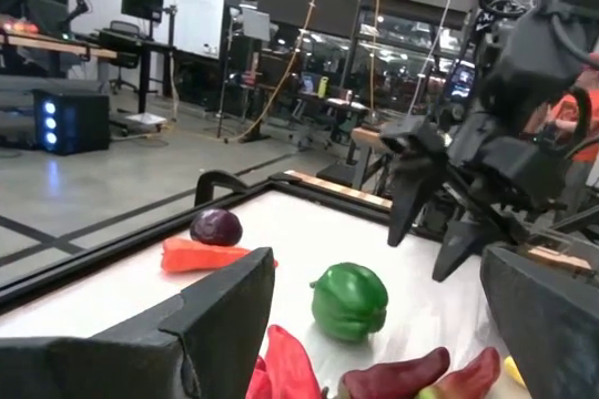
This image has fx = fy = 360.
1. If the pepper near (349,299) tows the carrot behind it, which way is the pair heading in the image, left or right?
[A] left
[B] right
B
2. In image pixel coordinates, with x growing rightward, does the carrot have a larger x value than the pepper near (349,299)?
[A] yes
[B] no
B
